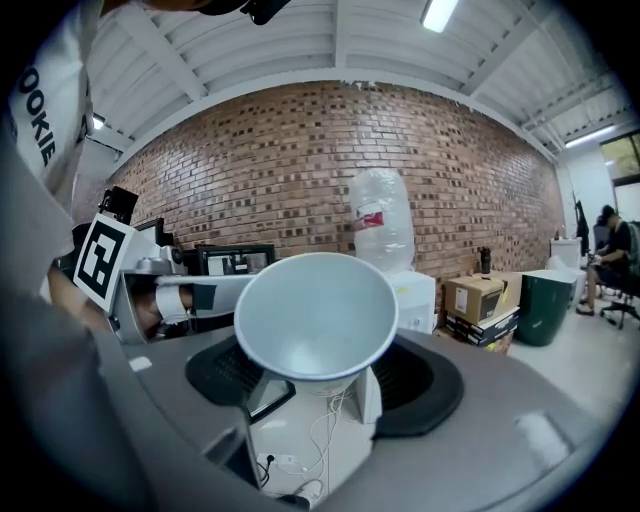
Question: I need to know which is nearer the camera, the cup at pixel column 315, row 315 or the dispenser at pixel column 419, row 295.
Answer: The cup is closest.

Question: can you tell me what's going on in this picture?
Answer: a wide fisheye view of a workspace with a pale cup held in a dark gripper, a brick wall behind it, some boxes, a big plastic bottle and a person sitting off to the right.

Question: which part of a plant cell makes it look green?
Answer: the chloroplasts

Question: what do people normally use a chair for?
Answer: it's normally used for sitting on.

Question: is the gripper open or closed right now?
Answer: closed on something

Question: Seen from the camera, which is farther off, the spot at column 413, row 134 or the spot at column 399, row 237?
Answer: The spot at column 413, row 134 is the farther one.

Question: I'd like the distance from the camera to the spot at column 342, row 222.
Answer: Close to 0.913 metres.

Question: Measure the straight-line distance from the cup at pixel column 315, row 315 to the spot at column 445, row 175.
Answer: That's roughly 1.396 metres.

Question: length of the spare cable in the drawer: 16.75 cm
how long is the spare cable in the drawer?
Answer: the spare cable is 16.75 cm long.

